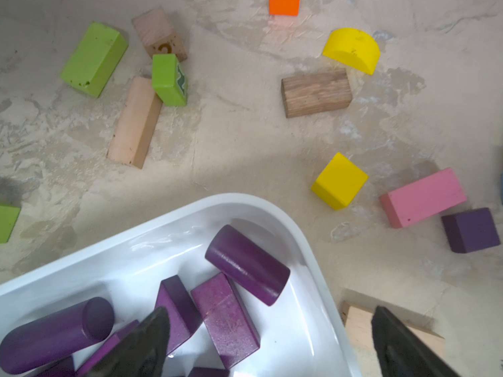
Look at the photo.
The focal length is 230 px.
The physical length of the purple cylinder at (247, 264) comes to roughly 0.062 meters.
The estimate for the length of the pink bar at (422, 196) is 0.065 meters.
Measured in 3D, the distance from the pale wood block at (358, 325) to the pink bar at (422, 196) is 0.112 meters.
The range from the camera to the dark cube at (470, 230) is 0.185 meters.
Seen from the camera, the purple cylinder at (247, 264) lies at a depth of 0.166 meters.
